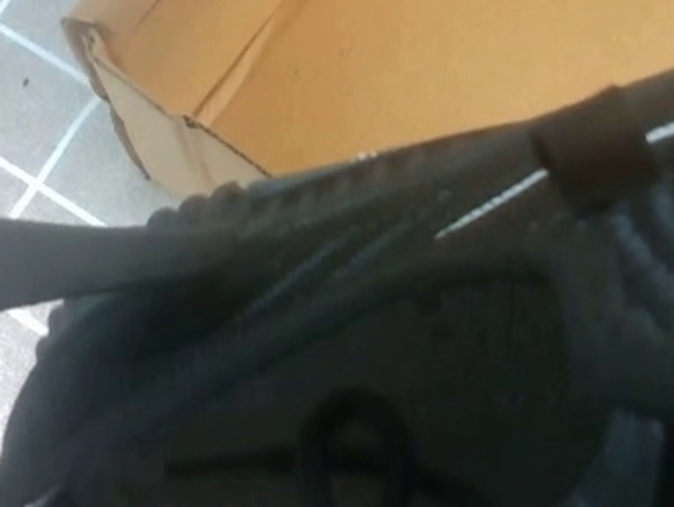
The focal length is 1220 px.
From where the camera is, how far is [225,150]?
0.28 metres

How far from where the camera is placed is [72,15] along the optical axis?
28.4 cm

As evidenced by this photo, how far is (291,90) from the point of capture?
0.40 metres

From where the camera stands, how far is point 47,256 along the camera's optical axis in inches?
5.68

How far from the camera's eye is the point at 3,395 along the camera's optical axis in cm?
39.2

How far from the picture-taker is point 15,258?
143mm

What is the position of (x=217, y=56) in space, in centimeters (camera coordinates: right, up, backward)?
(-3.7, 6.1, -37.7)

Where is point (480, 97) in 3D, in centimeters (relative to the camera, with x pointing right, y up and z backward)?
(4.7, 5.1, -40.0)

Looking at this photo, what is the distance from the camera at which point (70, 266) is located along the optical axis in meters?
0.14

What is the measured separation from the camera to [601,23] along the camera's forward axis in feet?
1.32

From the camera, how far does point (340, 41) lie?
1.337ft

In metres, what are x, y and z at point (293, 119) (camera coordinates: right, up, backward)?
(-0.014, 0.044, -0.402)

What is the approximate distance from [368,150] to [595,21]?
85 millimetres
